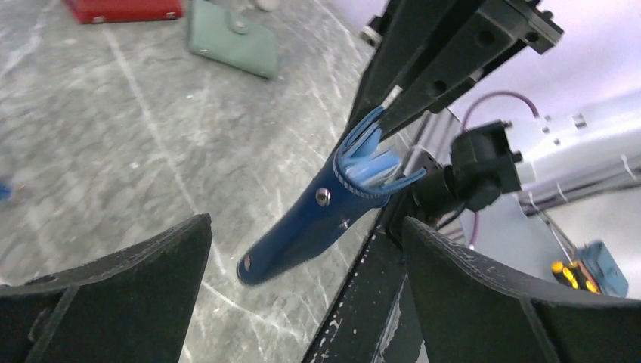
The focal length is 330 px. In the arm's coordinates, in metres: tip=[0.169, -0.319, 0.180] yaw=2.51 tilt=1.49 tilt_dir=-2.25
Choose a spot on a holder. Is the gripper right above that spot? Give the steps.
Holder: at (302, 228)
Going straight down, the gripper lands at: (305, 222)
Gap right in the image ~ 0.002 m
Gap up in the image ~ 0.000 m
Image right, in the arm's axes = (cos(yaw), sin(yaw)) = (cos(2.51), sin(2.51)) = (-0.807, 0.590)
Image up, in the arm's axes = (-sin(yaw), cos(yaw)) = (-0.590, -0.807)
Move = gap right * image right + gap up * image up = 0.002 * (-0.807, 0.590) + 0.000 * (-0.590, -0.807) = (-0.002, 0.001) m
New position = tip + move = (0.169, -0.319) + (-0.002, 0.001) = (0.167, -0.318) m
Distance to move = sqrt((-0.002)**2 + 0.001**2) = 0.002 m
Lined up (within 0.02 m)? 0.002 < 0.02, so yes
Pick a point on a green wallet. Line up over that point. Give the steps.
Green wallet: at (233, 47)
Going straight down, the gripper lands at: (305, 222)
Gap right in the image ~ -0.030 m
Gap up in the image ~ 0.277 m
Image right, in the arm's axes = (cos(yaw), sin(yaw)) = (cos(2.51), sin(2.51)) = (-0.807, 0.590)
Image up, in the arm's axes = (-sin(yaw), cos(yaw)) = (-0.590, -0.807)
Move = gap right * image right + gap up * image up = -0.030 * (-0.807, 0.590) + 0.277 * (-0.590, -0.807) = (-0.139, -0.241) m
New position = tip + move = (0.169, -0.319) + (-0.139, -0.241) = (0.030, -0.560) m
Distance to move = sqrt((-0.139)**2 + (-0.241)**2) = 0.278 m
Lined up to begin with (within 0.02 m)? 0.278 >= 0.02, so no
